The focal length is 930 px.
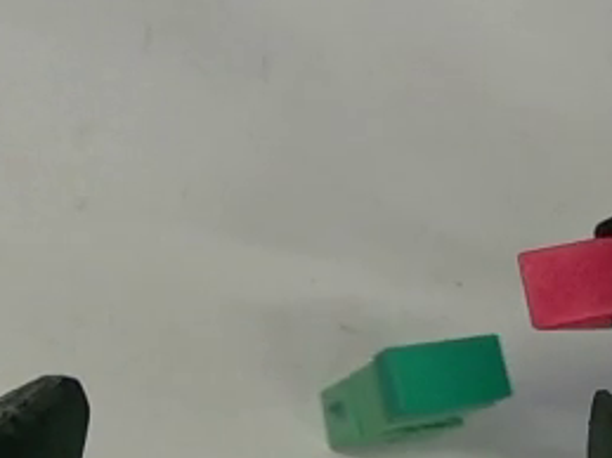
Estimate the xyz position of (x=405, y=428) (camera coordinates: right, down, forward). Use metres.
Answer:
(0.046, 0.093, 0.424)

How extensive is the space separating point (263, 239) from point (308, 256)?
0.082 feet

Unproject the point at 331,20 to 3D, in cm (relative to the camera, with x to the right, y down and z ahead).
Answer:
(1.6, -12.1, 55.3)

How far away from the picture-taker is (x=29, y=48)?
473 mm

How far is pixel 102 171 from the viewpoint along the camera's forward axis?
46.1 cm

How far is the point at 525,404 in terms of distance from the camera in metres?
0.500

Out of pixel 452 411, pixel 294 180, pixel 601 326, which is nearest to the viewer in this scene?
pixel 601 326

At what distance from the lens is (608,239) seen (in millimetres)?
332

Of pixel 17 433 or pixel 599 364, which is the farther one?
pixel 599 364

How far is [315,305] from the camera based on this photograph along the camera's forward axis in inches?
18.72

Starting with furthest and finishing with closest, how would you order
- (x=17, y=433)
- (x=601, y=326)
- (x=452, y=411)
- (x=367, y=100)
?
(x=367, y=100) > (x=452, y=411) > (x=601, y=326) > (x=17, y=433)

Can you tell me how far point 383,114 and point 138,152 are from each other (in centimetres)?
14.8

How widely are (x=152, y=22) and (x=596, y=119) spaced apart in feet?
0.960

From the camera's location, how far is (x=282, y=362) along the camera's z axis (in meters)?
0.456

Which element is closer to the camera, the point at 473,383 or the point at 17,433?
the point at 17,433

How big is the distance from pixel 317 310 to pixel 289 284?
0.064 ft

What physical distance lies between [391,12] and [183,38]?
13.7 centimetres

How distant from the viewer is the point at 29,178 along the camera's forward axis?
0.446 meters

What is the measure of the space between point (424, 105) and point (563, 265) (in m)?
0.241

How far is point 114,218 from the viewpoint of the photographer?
453 millimetres

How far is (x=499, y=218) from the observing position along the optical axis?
1.783ft

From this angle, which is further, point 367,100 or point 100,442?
point 367,100

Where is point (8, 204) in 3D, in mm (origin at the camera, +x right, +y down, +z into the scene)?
(-136, -11, 437)
